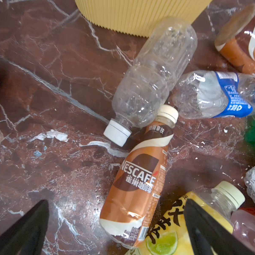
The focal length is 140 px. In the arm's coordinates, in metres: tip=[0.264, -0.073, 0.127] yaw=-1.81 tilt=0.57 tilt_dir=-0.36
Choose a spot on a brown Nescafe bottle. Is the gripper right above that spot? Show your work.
Brown Nescafe bottle: at (138, 187)
Spot straight below the gripper: (108, 171)
Error right in the image ≈ 0.031 m
Error up in the image ≈ -0.006 m
Image right, in the arm's axes = (cos(yaw), sin(yaw)) = (cos(-1.81), sin(-1.81)) = (-0.237, -0.972)
Image up, in the arm's axes = (-sin(yaw), cos(yaw)) = (0.972, -0.237)
Move = error right · image right + error up · image up = 0.031 · (-0.237, -0.972) + (-0.006) · (0.972, -0.237) = (-0.013, -0.029) m
New position = tip + move = (0.264, -0.073) + (-0.013, -0.029) = (0.251, -0.102) m
Length of the move = √((-0.013)² + (-0.029)²) = 0.032 m
Lined up (within 0.02 m)? 0.032 ≥ 0.02, so no
